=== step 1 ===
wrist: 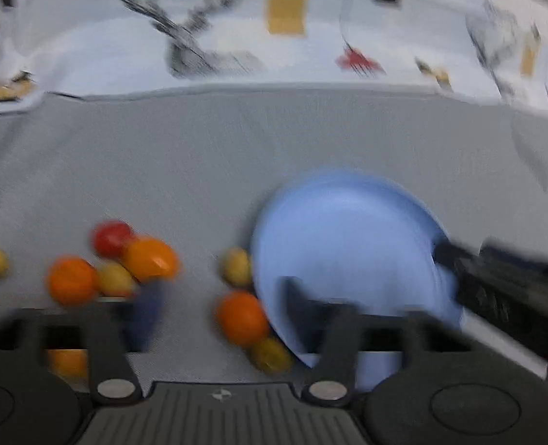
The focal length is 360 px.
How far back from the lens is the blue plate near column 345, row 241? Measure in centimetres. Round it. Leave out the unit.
33
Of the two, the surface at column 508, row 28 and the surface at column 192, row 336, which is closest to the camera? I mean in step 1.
surface at column 192, row 336
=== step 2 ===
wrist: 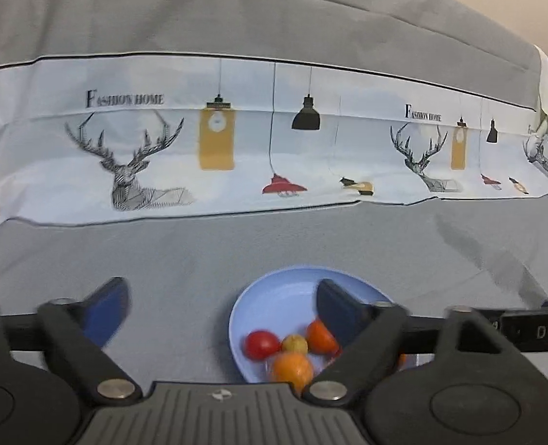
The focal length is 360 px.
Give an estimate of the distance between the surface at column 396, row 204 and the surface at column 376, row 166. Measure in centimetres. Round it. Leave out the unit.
13
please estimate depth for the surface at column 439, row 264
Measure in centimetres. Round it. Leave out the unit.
52
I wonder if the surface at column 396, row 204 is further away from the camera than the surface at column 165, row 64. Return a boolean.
True
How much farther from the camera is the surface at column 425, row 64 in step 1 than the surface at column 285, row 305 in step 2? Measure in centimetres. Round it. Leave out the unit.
15
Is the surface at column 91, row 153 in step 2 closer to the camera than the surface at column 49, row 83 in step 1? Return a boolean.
False
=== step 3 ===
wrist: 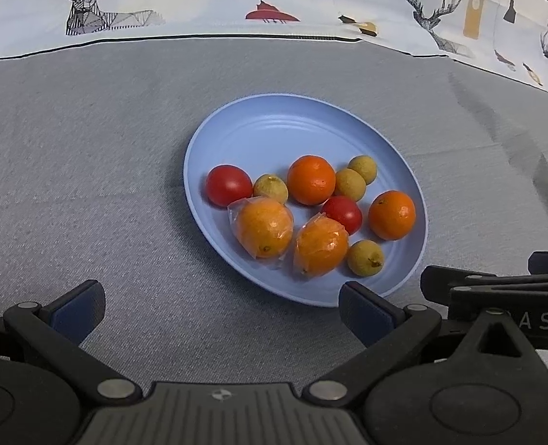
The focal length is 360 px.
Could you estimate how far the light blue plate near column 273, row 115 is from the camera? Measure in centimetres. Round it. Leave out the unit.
32
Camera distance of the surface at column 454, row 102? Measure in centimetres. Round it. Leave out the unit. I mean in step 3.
45
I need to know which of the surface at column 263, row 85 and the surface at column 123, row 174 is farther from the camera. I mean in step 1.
surface at column 263, row 85
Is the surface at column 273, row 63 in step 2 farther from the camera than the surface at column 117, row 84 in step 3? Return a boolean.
True
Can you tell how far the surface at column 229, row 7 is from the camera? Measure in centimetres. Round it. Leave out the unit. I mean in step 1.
45
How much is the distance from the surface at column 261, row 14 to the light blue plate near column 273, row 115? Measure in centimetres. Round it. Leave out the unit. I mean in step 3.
23
